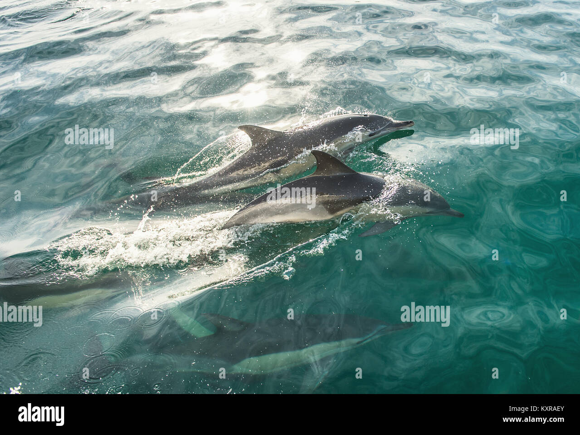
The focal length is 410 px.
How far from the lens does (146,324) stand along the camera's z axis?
15.4 ft

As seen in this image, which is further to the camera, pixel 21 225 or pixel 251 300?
pixel 21 225

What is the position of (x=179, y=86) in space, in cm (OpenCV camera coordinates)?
(-284, -336, 1046)

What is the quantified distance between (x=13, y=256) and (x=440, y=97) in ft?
28.4

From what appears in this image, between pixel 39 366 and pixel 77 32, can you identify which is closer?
pixel 39 366

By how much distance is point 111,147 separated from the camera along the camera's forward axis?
818cm

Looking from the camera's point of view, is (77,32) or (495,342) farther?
(77,32)

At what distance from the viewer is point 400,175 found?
261 inches

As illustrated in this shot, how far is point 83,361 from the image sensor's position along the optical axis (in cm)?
426

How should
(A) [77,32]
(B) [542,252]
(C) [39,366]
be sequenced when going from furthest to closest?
(A) [77,32]
(B) [542,252]
(C) [39,366]

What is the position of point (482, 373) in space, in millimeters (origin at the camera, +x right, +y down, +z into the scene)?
(1903, 1538, 4006)

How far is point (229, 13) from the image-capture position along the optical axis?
15.4 m

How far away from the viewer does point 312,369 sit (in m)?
4.10

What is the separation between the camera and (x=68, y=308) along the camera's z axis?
4875 millimetres

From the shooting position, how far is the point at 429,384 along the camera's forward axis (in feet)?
12.9

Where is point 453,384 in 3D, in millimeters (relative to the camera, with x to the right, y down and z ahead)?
(1587, 1616, 3935)

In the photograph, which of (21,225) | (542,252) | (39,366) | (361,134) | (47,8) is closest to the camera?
(39,366)

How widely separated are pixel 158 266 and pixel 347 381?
112 inches

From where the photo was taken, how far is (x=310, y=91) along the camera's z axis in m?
9.53

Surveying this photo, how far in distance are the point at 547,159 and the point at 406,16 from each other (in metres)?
8.96

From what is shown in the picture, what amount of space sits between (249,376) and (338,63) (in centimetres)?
901

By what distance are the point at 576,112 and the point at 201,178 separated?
7.67m

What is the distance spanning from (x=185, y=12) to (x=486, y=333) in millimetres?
15938
